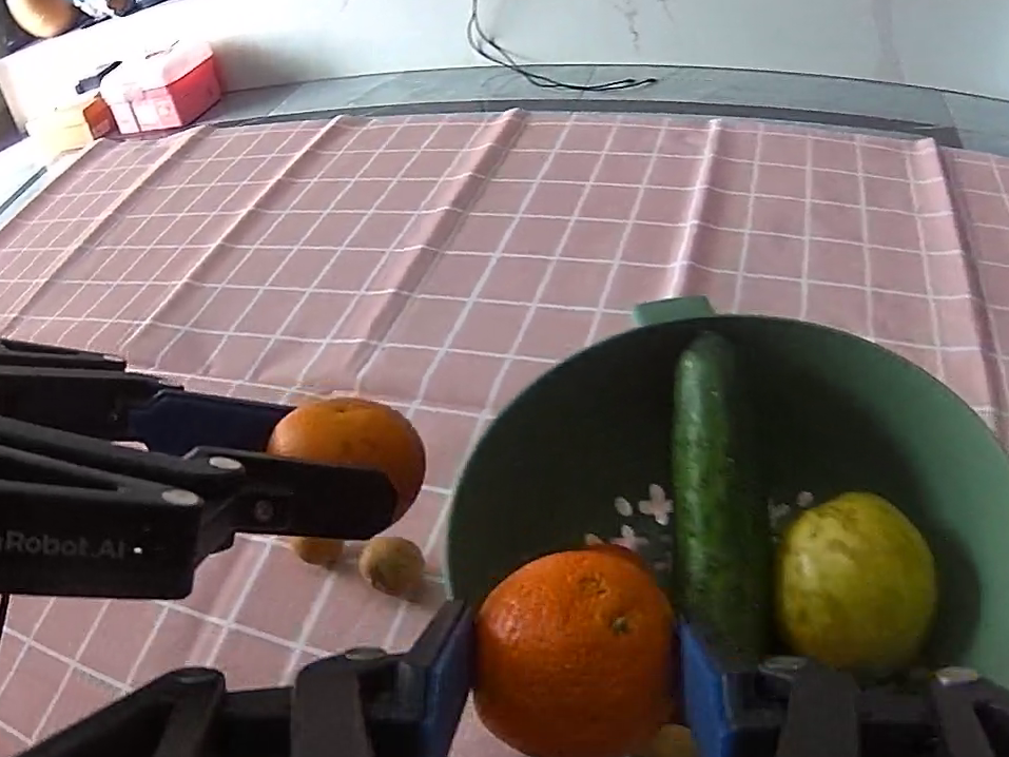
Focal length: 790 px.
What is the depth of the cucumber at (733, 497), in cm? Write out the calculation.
Actual span ≈ 3.3 cm
Endpoints: (674, 498), (766, 497)
Apparent span = √((766 − 674)² + (498 − 497)²) = 92 px
Distance from the camera = focal length × actual span ÷ apparent span = 790 × 3.3 ÷ 92 = 28.3 cm
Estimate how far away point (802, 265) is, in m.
0.457
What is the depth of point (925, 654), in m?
0.263
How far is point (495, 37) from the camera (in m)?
1.670
